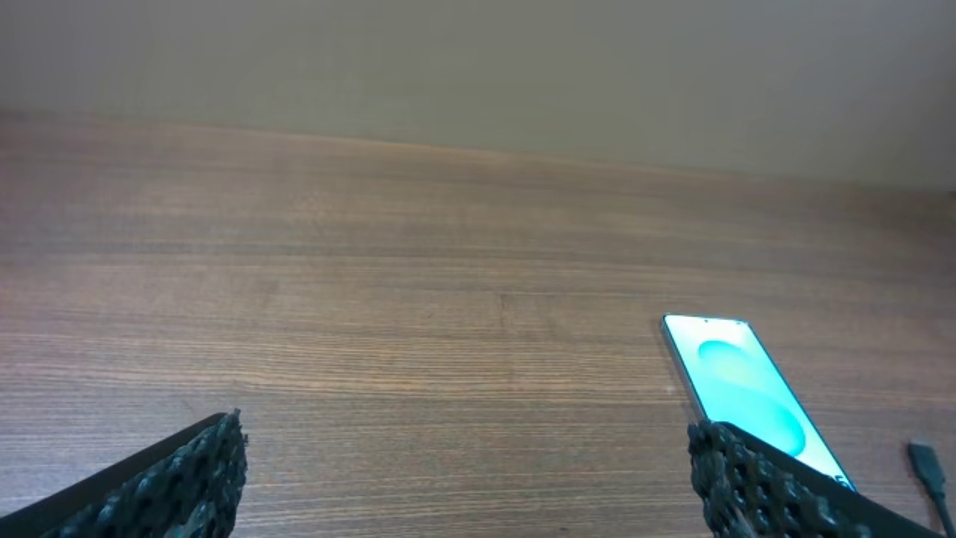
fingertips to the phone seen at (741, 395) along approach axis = 17.3 centimeters
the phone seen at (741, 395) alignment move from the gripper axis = Right: 17.0 centimeters, then down: 13.6 centimeters
